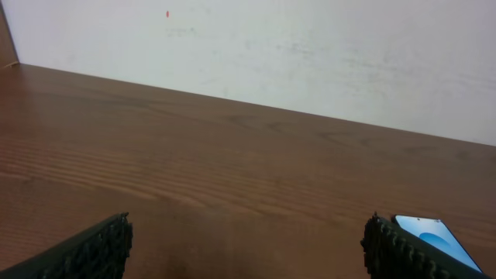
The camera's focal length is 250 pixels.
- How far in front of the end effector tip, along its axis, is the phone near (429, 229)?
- 7.1 in
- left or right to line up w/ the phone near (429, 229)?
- right
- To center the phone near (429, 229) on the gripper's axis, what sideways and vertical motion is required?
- 9.7 in right / 7.4 in down
